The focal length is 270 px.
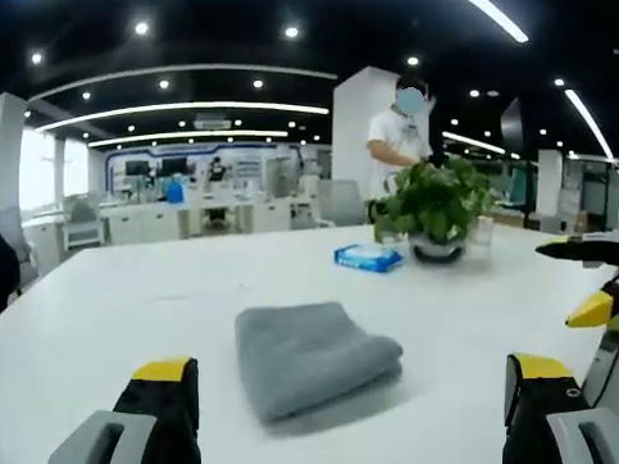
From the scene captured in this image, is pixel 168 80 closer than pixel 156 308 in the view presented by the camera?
No

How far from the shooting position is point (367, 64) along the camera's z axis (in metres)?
3.367

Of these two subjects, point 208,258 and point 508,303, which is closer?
point 508,303

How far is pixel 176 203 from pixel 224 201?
0.616 m

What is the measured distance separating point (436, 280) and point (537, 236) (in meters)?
1.166

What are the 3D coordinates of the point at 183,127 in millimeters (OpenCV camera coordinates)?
(-2983, -2416, 5525)

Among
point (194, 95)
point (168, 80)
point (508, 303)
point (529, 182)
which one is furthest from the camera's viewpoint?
point (194, 95)

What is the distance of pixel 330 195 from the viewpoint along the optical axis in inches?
94.12

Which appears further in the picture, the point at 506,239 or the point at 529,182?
the point at 529,182

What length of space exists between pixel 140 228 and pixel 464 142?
237.20 inches

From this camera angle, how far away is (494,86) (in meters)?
3.158

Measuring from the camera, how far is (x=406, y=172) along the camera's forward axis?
0.759 meters

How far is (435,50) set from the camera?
8.915 feet

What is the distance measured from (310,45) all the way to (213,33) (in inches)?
50.50

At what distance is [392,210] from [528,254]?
24.67 inches

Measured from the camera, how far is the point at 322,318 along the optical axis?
0.377m

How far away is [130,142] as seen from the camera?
5157 millimetres

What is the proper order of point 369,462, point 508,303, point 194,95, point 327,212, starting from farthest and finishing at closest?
point 194,95, point 327,212, point 508,303, point 369,462

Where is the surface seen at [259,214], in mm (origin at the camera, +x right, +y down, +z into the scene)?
(-534, -185, 2861)

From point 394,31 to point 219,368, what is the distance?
11.734 ft

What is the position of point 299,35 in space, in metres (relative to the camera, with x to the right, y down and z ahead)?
(-0.222, -2.449, 2.746)

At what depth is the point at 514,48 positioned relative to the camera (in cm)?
207.1

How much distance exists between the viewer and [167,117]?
5117 mm
